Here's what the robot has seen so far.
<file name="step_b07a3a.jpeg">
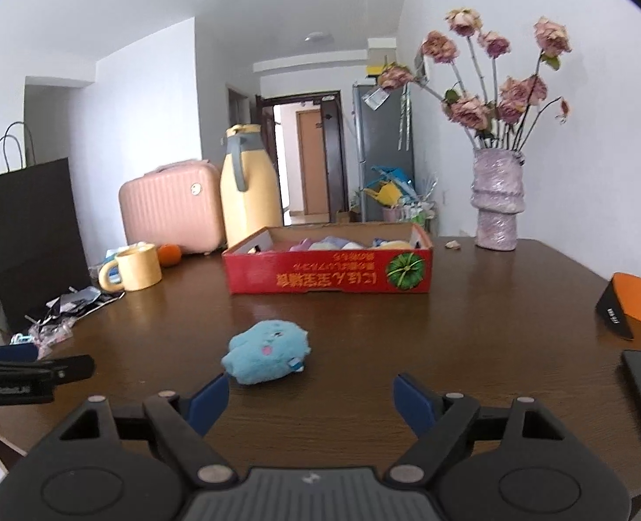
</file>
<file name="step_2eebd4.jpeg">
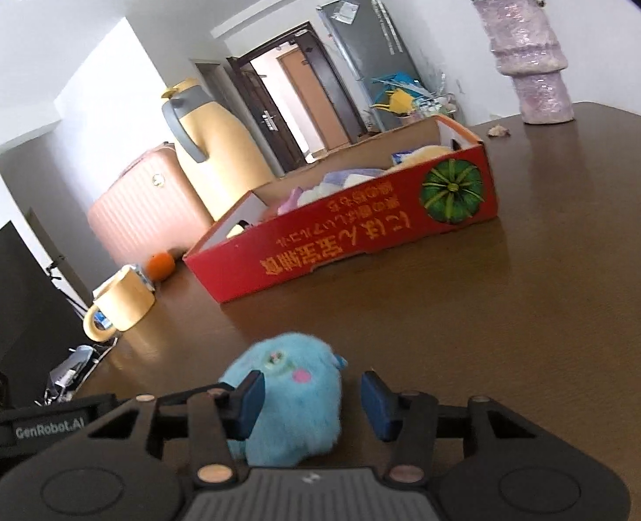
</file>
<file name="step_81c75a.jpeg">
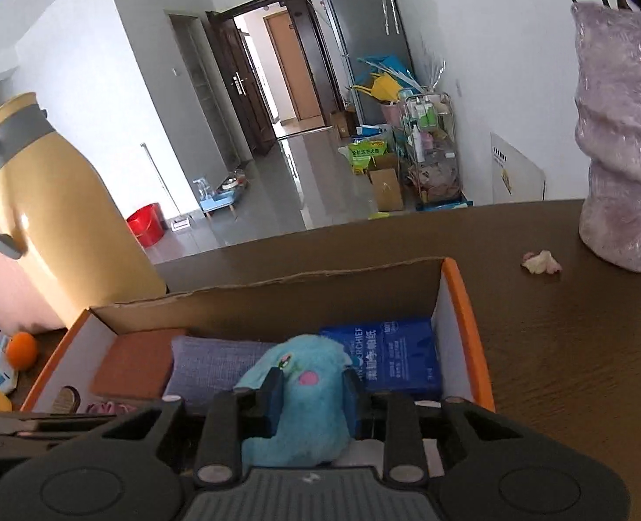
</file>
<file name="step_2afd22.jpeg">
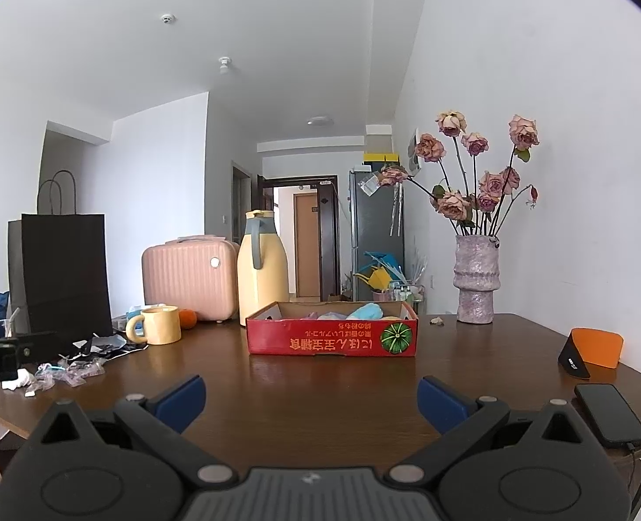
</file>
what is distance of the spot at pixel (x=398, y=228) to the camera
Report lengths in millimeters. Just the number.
3409

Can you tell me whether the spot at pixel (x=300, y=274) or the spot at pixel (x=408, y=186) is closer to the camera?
spot at pixel (x=408, y=186)

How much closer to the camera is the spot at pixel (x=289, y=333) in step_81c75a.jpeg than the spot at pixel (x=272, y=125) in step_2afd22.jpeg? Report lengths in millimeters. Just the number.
4016

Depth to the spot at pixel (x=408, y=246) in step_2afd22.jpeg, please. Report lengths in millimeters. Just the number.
3135

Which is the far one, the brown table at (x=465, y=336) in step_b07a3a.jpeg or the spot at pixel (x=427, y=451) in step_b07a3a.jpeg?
brown table at (x=465, y=336) in step_b07a3a.jpeg

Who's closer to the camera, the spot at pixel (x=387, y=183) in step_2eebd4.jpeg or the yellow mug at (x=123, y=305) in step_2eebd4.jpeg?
spot at pixel (x=387, y=183) in step_2eebd4.jpeg

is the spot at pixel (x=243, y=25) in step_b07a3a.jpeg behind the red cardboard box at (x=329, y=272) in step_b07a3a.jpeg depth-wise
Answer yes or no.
Yes

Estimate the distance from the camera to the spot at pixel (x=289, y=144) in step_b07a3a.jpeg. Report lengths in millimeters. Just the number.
5136

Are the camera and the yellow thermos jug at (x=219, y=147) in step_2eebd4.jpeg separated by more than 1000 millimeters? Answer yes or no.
No

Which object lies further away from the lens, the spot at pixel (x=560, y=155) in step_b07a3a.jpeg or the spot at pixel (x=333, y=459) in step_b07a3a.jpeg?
spot at pixel (x=560, y=155) in step_b07a3a.jpeg

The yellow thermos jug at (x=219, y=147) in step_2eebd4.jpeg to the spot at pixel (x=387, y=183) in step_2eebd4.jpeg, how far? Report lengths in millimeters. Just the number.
358

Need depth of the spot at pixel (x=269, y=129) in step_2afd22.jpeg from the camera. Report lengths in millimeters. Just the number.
4399

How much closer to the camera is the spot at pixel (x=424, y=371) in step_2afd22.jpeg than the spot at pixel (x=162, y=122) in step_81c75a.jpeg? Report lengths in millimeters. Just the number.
1748

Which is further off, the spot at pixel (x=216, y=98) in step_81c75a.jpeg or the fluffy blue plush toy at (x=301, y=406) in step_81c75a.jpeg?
spot at pixel (x=216, y=98) in step_81c75a.jpeg

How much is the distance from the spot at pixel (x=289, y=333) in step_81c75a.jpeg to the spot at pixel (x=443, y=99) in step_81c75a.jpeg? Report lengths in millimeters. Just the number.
1737

